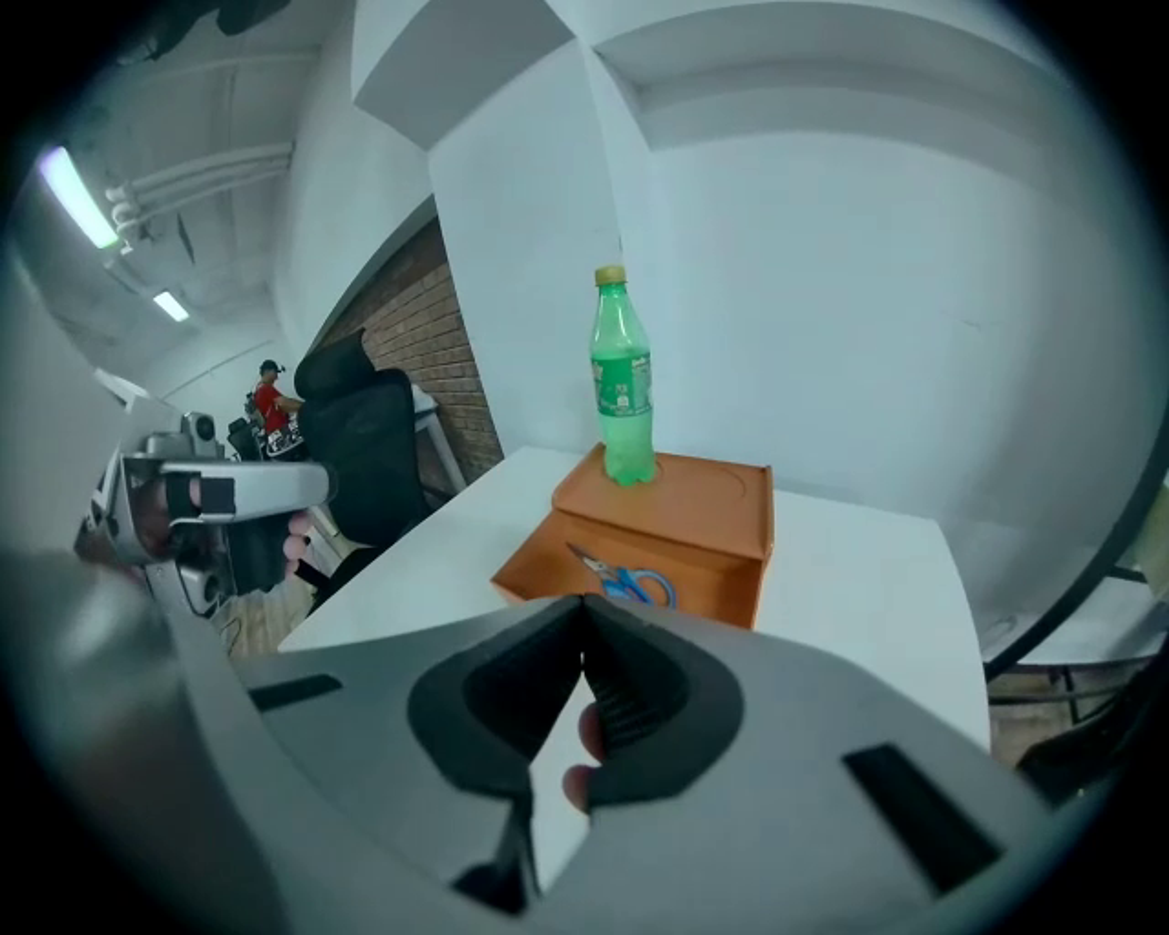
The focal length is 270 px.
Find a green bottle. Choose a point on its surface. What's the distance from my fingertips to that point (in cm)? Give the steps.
Where the fingertips would meet: at (567, 594), depth ~ 10.7 cm
Green bottle: at (623, 380), depth ~ 25.6 cm
Ahead = object depth - fingertip depth = 25.6 - 10.7 = 14.9 cm
Right of the fingertips ~ 4.5 cm
Down from the fingertips ~ -13.4 cm
Total distance = sqrt(ahead**2 + right**2 + down**2) = sqrt(14.9**2 + 4.5**2 + (-13.4)**2) = 20.5 cm
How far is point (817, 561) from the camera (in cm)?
26.0
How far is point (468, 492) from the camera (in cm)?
50.2
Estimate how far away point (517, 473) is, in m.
0.533
